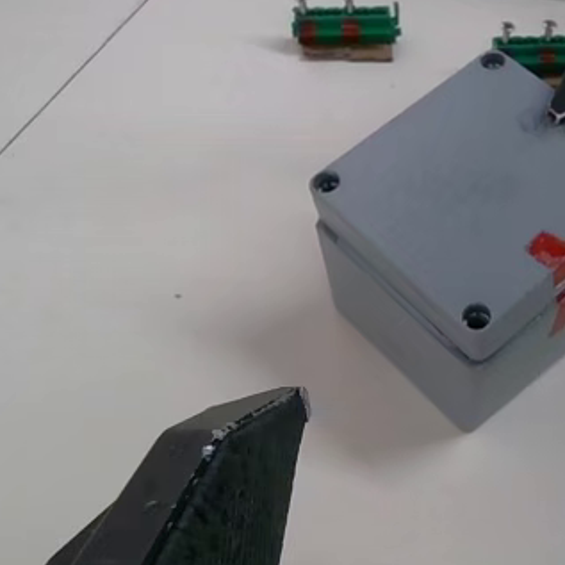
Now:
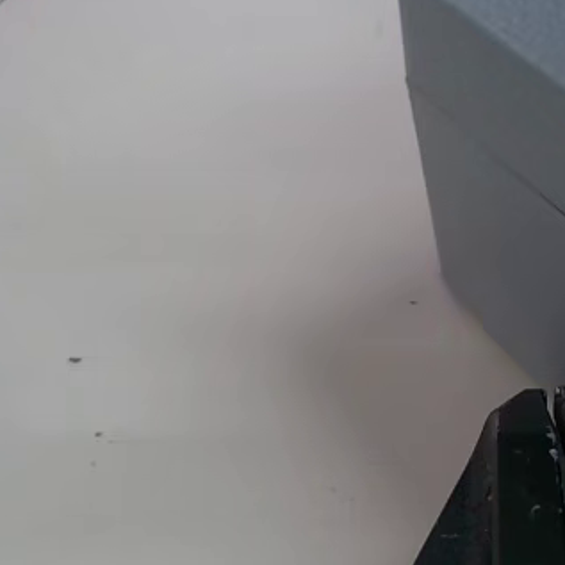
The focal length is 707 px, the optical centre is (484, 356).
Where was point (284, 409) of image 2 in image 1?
[294, 336]
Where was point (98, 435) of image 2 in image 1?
[195, 346]
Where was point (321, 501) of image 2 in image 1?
[316, 378]
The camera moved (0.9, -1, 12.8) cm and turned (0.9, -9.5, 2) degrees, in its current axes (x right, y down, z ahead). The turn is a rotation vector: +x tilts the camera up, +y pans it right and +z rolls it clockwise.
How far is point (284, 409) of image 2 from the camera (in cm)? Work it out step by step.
Match in image 1: (294, 336)
Lens distortion: small
Without the rotation = (294, 336) rotated by (-0.9, 9.5, -2) degrees = (415, 352)
Parallax in x = 415 - 284 = 131 px
Pixels from centre = 415 - 484 = -69 px
Depth = (focal length × move right - pixels from centre × move ahead) / parallax = (707 × 0.9 - (-69) × 12.8) / 131 = (636.3 - (-883.2)) / 131 = 1519.5 / 131 = 11.6 cm
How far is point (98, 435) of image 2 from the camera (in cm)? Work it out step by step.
Match in image 1: (195, 346)
Lens distortion: small
Without the rotation = (195, 346) rotated by (-0.9, 9.5, -2) degrees = (324, 365)
Parallax in x = 324 - 98 = 226 px
Pixels from centre = 324 - 484 = -160 px
Depth = (focal length × move right - pixels from centre × move ahead) / parallax = (707 × 0.9 - (-160) × 12.8) / 226 = (636.3 - (-2048)) / 226 = 2684.3 / 226 = 11.9 cm
